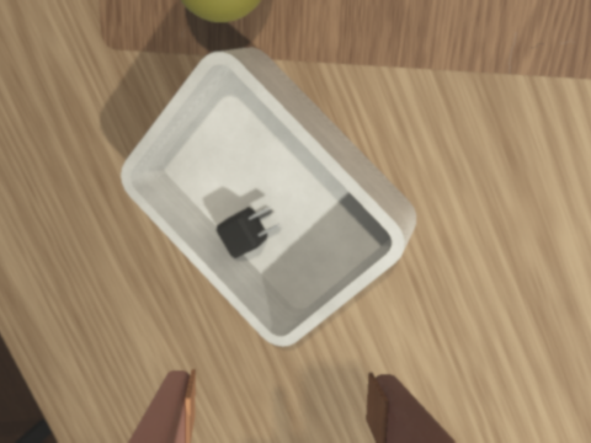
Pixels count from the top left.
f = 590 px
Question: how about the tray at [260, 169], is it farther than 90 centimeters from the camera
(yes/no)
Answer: No

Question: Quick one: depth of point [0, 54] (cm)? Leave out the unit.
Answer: 44

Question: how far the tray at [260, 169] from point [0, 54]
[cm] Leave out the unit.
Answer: 23

